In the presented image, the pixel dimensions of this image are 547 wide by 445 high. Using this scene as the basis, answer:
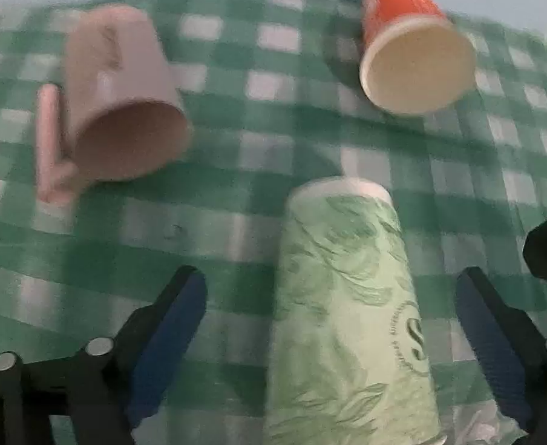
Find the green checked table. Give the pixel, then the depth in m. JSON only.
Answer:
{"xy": [241, 137], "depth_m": 0.251}

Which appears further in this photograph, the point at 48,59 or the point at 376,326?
the point at 48,59

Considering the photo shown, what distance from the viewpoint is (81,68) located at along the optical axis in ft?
0.593

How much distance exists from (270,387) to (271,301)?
0.215ft

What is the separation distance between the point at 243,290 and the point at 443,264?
0.133 m

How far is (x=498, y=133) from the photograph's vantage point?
27.7 centimetres

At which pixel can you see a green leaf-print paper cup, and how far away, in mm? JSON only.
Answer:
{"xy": [353, 330], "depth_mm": 143}

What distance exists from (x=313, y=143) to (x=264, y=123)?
0.038m

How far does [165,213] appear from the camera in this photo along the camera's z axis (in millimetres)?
227

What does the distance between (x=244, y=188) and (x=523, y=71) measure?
1.081 ft

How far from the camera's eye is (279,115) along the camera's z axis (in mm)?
260

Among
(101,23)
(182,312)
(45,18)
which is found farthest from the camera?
(45,18)

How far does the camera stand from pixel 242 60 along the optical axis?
0.275 meters

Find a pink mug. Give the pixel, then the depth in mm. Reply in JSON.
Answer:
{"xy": [120, 100], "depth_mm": 169}

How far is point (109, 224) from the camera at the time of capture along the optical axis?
0.220 meters

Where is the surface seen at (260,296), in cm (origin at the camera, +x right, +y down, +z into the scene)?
(-0.8, 4.3, 21.6)

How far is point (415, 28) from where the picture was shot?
20.6cm

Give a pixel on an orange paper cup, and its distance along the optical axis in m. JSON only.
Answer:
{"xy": [410, 52], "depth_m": 0.227}

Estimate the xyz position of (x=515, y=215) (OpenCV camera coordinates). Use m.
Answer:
(0.191, 0.000, 0.250)

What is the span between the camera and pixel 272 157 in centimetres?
24.8

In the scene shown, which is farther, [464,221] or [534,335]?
[464,221]
